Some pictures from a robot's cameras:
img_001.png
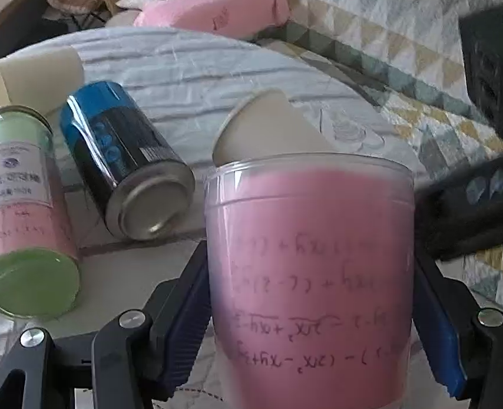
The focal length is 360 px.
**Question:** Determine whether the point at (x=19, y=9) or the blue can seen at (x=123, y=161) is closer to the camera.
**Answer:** blue can seen at (x=123, y=161)

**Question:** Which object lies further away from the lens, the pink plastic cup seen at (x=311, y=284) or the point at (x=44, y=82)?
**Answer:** point at (x=44, y=82)

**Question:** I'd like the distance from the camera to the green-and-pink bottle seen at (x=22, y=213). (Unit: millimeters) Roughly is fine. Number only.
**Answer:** 164

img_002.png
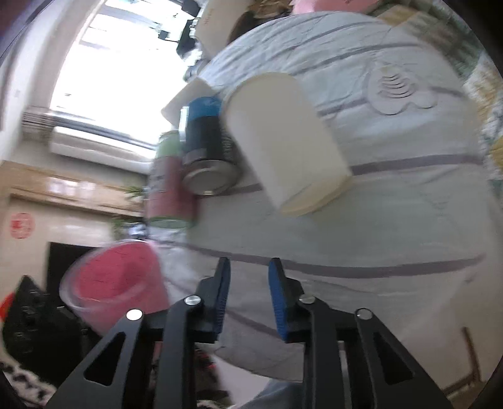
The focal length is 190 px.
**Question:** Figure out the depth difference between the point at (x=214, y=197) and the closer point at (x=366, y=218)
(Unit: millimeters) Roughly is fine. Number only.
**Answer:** 116

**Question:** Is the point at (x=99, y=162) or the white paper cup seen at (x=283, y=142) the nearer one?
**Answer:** white paper cup seen at (x=283, y=142)

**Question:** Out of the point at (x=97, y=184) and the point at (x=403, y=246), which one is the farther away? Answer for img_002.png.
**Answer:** point at (x=97, y=184)

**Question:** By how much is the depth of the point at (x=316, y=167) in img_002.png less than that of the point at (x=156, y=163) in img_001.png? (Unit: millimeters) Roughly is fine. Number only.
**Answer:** 110

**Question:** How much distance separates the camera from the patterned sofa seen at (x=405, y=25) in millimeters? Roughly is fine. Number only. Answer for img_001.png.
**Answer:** 1024

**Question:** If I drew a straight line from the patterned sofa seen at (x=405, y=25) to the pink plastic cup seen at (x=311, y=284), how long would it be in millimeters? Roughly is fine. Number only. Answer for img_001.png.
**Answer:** 1226

